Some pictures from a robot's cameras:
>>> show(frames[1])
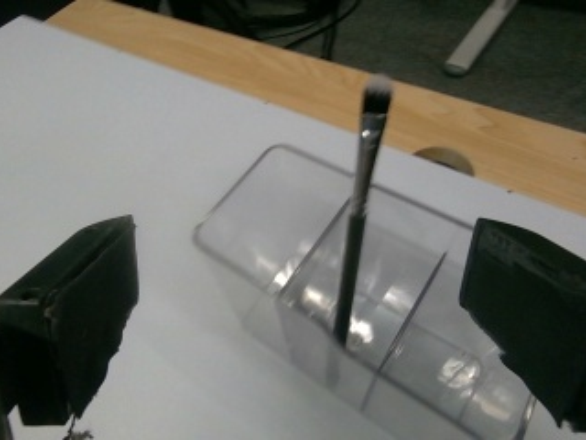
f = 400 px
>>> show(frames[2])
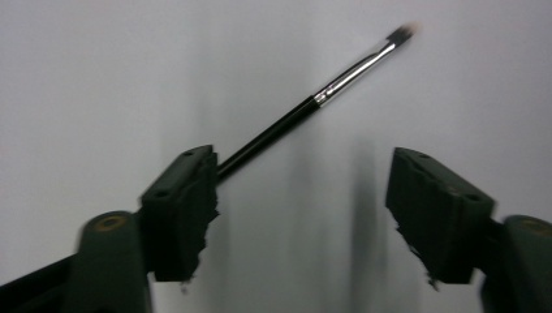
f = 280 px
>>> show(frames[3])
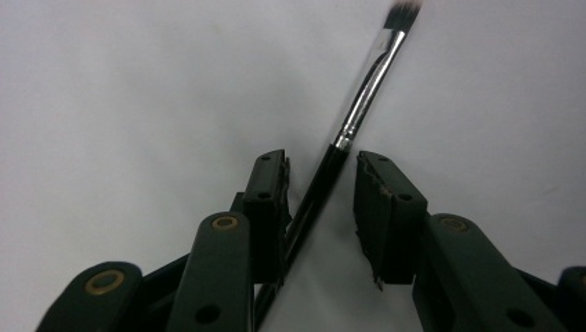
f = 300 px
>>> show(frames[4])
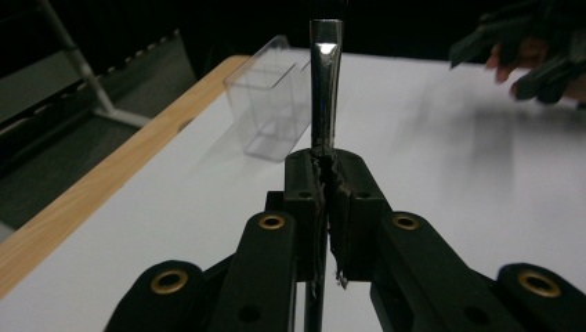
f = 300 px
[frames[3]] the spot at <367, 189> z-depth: 8.4 cm.
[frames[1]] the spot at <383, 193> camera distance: 16.2 cm.
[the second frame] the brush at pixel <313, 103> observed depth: 13.7 cm.
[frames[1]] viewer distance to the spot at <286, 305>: 14.1 cm.
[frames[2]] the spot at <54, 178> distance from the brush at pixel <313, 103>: 17.7 cm.
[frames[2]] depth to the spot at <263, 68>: 14.6 cm.
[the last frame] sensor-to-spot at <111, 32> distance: 204.8 cm.
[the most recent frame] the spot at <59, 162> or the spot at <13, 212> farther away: The spot at <59, 162>.
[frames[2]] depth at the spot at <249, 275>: 14.9 cm.
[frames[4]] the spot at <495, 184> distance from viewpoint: 31.3 cm.
